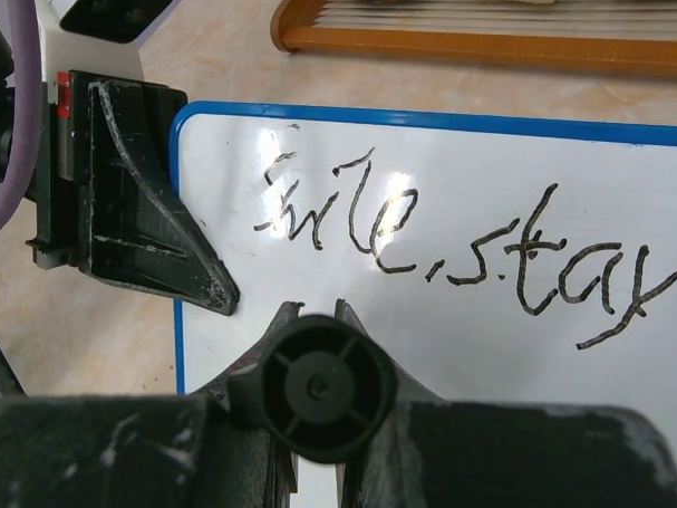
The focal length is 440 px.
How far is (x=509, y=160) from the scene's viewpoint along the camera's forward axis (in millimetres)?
151

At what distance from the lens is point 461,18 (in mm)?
366

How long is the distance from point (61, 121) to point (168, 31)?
1.450ft

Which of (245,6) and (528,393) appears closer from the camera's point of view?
(528,393)

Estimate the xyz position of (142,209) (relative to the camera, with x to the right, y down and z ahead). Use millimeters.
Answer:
(-100, -23, 220)

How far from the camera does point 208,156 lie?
21.1cm

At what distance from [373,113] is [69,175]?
0.15 metres

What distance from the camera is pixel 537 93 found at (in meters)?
0.32

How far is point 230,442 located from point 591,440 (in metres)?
0.03

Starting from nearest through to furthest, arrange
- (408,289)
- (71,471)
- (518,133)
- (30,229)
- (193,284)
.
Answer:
(71,471) < (518,133) < (408,289) < (193,284) < (30,229)

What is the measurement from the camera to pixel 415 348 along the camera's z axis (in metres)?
0.18

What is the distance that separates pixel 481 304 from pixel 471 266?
0.01 m

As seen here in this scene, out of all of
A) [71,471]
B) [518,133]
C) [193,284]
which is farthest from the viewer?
[193,284]

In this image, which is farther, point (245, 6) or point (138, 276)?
point (245, 6)

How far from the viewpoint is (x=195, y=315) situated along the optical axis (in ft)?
0.77

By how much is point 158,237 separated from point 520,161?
0.558ft

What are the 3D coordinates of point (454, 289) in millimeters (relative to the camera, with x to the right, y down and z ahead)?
(45, 14, 169)

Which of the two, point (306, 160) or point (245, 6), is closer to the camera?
point (306, 160)

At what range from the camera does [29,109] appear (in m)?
0.13

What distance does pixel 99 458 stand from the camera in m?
0.03

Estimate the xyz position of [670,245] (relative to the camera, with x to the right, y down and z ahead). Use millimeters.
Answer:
(103, -3, 135)

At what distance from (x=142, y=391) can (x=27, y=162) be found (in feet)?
0.82

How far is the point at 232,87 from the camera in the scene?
464 mm
